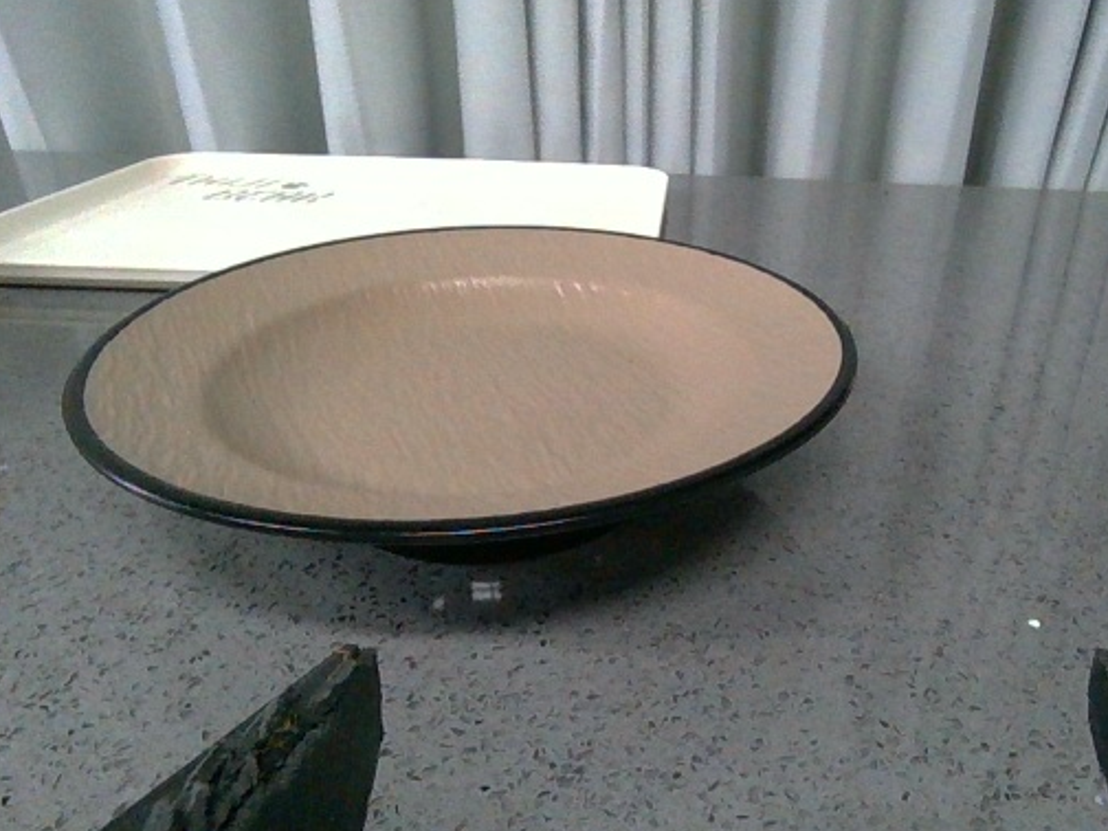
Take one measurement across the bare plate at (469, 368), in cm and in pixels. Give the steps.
True span: about 20.1 cm
Edge pixels: (64, 392), (849, 392)
Span in the image = 849 - 64 = 785 px
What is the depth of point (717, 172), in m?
0.70
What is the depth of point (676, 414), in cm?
27.4
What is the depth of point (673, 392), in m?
0.29
